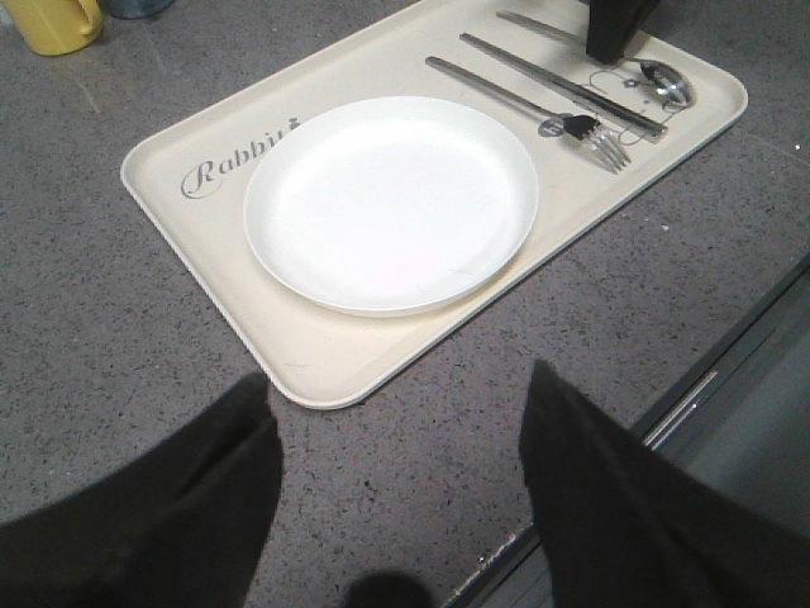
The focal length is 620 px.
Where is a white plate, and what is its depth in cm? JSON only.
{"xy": [392, 203], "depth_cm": 40.0}
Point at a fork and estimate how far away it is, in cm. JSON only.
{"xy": [584, 127], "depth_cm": 41.1}
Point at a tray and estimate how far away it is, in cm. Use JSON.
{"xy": [324, 357], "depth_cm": 33.8}
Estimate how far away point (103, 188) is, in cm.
44.0
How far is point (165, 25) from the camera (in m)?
0.567
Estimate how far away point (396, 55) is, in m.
0.504
